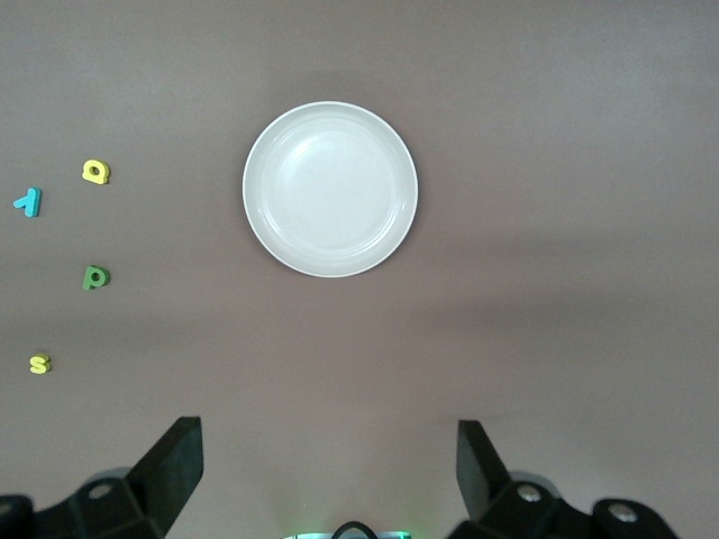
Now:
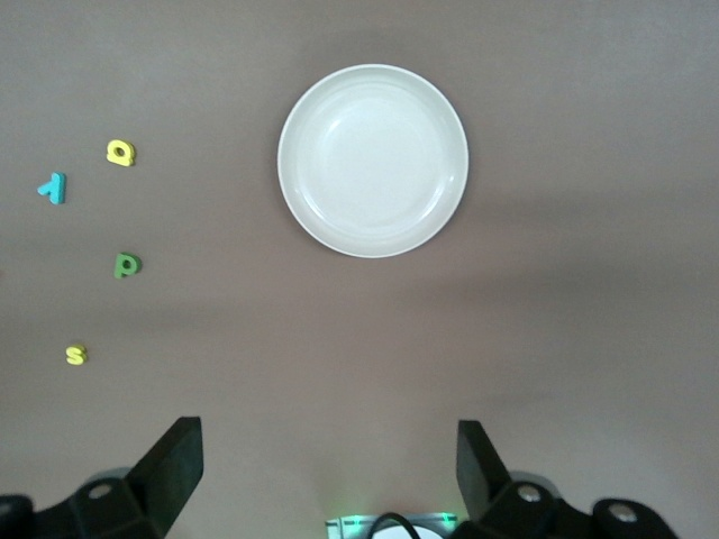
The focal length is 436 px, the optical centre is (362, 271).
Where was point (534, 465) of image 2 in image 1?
hidden
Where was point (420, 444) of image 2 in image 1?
[375, 461]
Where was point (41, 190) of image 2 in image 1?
[16, 203]
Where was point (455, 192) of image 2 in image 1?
[406, 219]
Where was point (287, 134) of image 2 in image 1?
[252, 160]
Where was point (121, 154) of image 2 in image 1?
[96, 173]
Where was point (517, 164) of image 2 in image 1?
[464, 196]
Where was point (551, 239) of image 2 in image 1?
[496, 266]
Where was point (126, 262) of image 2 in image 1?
[95, 274]
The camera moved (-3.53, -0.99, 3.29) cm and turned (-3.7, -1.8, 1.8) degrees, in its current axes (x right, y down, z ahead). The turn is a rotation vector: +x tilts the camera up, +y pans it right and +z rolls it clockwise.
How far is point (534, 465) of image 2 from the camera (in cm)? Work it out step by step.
Same point in image 1: hidden, so can't triangulate
Estimated depth ~ 60.8 cm
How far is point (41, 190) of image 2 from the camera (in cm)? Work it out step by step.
Same point in image 1: (16, 203)
Lens distortion: small
Without the rotation = (16, 203) rotated by (3.7, 1.8, -1.8) degrees = (32, 186)
Disparity in x = 32 - 41 = -9 px, too small to triangulate
Estimated depth ~ 47.7 cm
